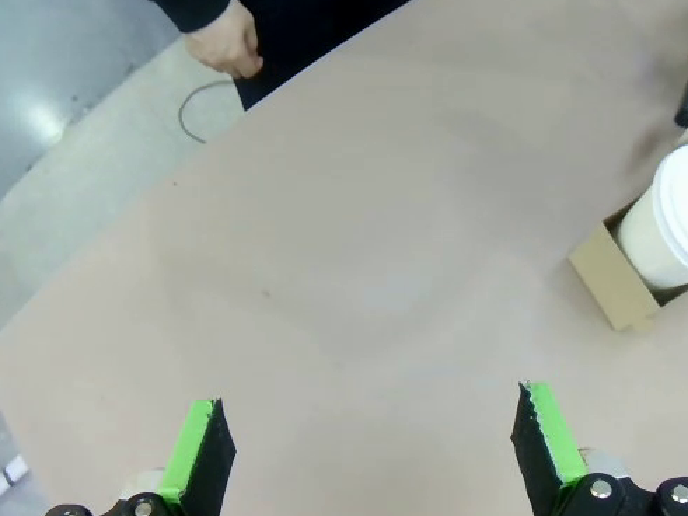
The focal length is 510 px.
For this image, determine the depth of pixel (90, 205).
Around 1.62m.

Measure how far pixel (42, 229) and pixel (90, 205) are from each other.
Around 0.22m.

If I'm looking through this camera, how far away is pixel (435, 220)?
Around 0.46m.

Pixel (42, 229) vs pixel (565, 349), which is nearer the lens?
Pixel (565, 349).

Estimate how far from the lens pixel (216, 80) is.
Around 1.69m.

